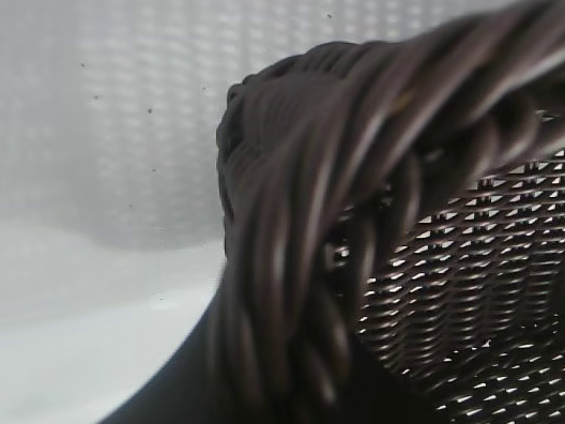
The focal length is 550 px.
### Distance of the spot at pixel <44, 248> from the lens?
22.2 cm.

### Work out how far the spot at pixel <150, 345> is from the camera's viewpoint.
26.7 cm.

### Please report the distance between the lens and the spot at pixel <454, 399>.
21.4 cm.

### Tell me if the spot at pixel <561, 316> is farther away than the spot at pixel <116, 63>.
Yes.

### Depth reading at the spot at pixel <390, 20>?
23.0 cm.

### If I drew a straight line from the spot at pixel <561, 316> to the spot at pixel <150, 345>, how long would it be?
18.3 cm.

